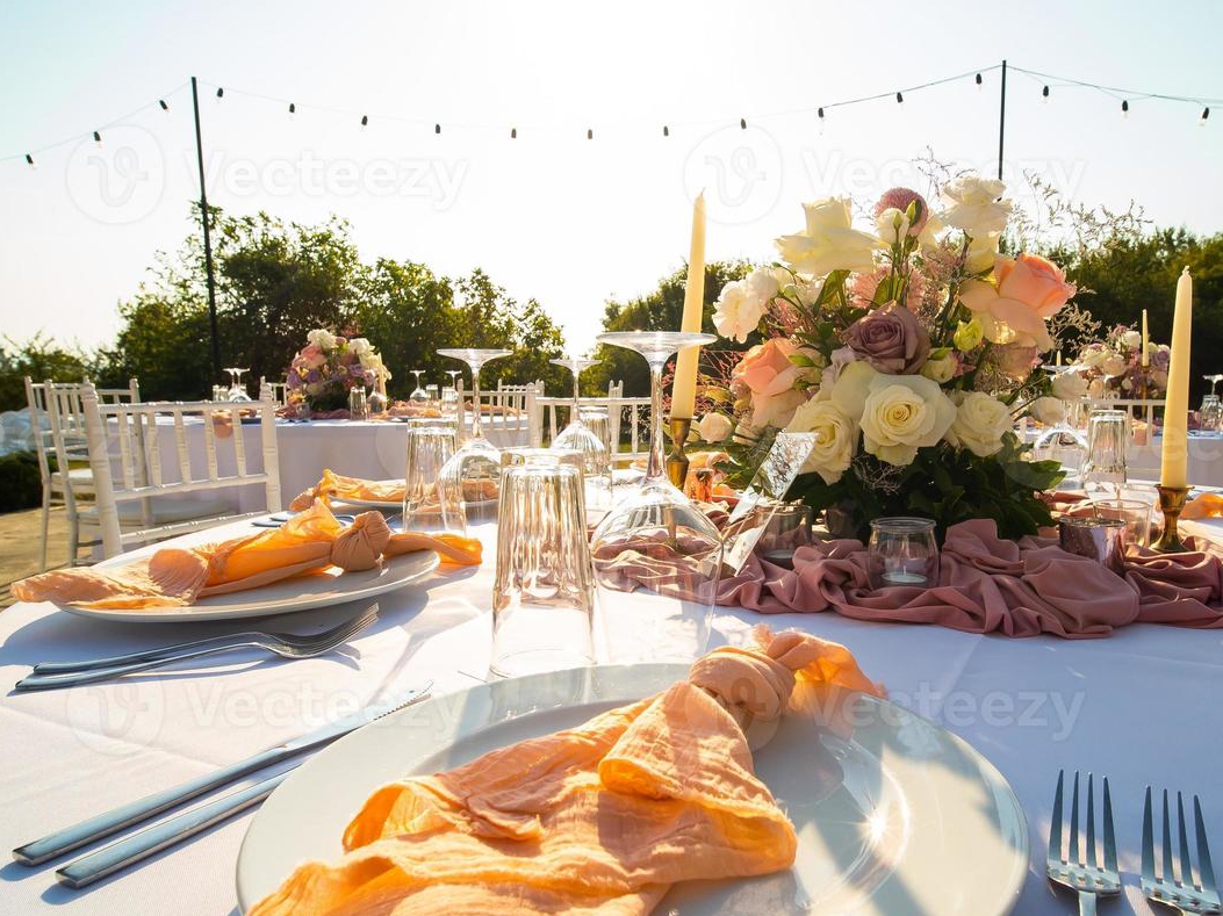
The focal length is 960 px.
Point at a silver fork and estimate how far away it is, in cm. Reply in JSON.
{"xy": [198, 649], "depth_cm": 57.0}
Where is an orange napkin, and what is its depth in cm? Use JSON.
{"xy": [240, 561], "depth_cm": 66.6}
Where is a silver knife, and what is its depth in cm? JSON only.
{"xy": [198, 788], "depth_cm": 40.7}
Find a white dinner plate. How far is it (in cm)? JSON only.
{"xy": [280, 591], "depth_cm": 67.2}
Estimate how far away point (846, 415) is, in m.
0.688
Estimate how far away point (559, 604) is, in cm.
51.7
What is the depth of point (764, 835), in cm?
34.2
